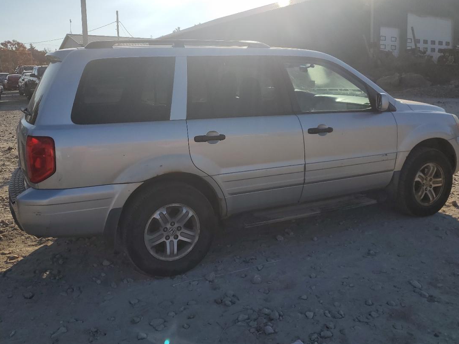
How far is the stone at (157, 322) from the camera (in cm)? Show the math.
Opposite edges: (149, 323), (164, 323)
Physical size ≈ 10.6 cm
Apparent size = 164 - 149 = 15 px
Focal length ≈ 420 px
Distance = focal length × physical size / apparent size = 420 × 10.6 / 15 = 296.8 cm
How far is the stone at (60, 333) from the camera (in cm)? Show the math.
Opposite edges: (51, 337), (66, 327)
Physical size ≈ 12.1 cm
Apparent size = √((66 - 51)² + (337 - 327)²) = 18 px
Distance = focal length × physical size / apparent size = 420 × 12.1 / 18 = 282.3 cm
